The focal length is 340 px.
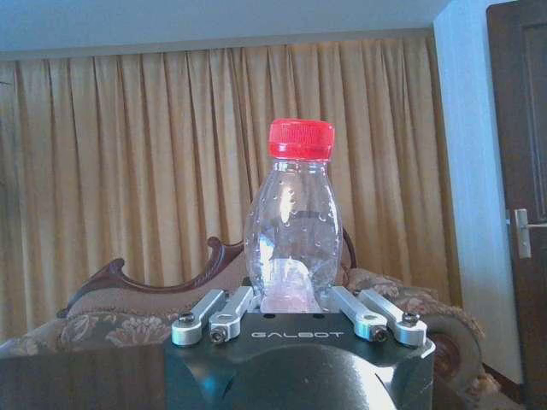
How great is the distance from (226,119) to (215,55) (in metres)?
0.502

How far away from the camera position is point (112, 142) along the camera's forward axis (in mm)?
2466

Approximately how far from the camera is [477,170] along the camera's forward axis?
1892mm

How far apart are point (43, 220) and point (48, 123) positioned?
2.361 feet

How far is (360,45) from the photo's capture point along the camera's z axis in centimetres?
260.9

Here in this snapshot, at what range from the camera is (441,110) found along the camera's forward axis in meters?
2.561

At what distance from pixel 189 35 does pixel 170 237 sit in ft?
4.568

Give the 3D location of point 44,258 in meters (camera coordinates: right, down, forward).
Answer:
(-1.645, 0.379, 2.424)

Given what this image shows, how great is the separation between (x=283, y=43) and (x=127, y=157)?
4.801 feet

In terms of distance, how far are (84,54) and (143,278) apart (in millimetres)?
1688

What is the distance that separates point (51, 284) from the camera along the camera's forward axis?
2.432m

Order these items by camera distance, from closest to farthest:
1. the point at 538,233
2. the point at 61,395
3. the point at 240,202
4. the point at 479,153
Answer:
the point at 61,395, the point at 538,233, the point at 479,153, the point at 240,202

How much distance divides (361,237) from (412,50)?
1541 mm

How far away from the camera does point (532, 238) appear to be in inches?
62.97

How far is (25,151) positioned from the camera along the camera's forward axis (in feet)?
7.956

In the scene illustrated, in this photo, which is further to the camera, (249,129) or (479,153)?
(249,129)

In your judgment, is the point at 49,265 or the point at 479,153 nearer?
the point at 479,153

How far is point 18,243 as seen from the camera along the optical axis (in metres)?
2.401

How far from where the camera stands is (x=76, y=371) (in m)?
0.656

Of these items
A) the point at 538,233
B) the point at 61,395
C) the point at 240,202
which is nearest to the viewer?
the point at 61,395

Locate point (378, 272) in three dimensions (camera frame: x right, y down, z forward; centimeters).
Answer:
(82.1, 49.5, 252.6)

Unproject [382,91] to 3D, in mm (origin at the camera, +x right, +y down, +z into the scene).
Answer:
(872, -890, 2575)

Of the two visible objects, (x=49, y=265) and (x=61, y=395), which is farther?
(x=49, y=265)
